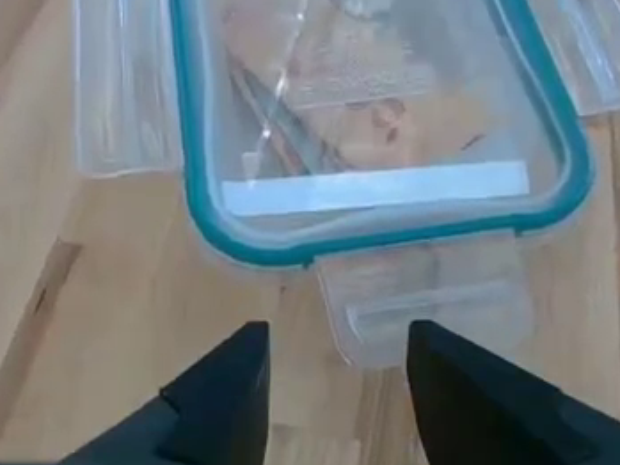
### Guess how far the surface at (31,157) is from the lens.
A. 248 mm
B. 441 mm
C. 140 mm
A. 248 mm

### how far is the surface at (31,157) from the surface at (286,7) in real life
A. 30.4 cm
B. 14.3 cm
B. 14.3 cm

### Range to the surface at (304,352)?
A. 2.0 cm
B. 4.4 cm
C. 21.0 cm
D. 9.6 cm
C. 21.0 cm

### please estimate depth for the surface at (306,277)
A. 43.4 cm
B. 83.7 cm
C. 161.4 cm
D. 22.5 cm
D. 22.5 cm

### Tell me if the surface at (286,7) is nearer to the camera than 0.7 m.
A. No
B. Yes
B. Yes

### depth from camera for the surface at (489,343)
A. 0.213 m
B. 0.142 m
A. 0.213 m

